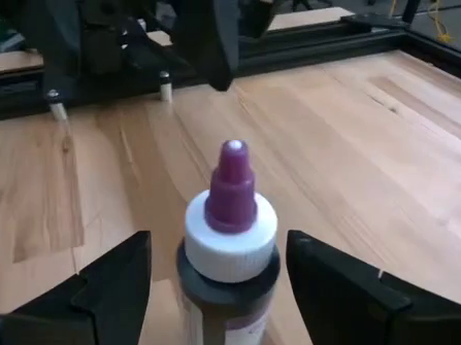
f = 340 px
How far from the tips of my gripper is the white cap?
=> 20 millimeters
